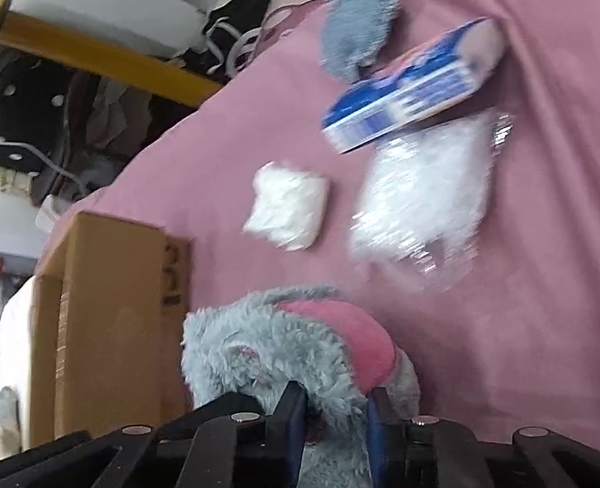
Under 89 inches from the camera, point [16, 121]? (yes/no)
Yes.
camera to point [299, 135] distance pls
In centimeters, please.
~29.3 centimeters.
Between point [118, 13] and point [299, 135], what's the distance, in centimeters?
~149.3 centimeters.
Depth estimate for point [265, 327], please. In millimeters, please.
~143 millimeters.
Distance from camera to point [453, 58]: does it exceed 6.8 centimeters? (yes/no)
Yes.
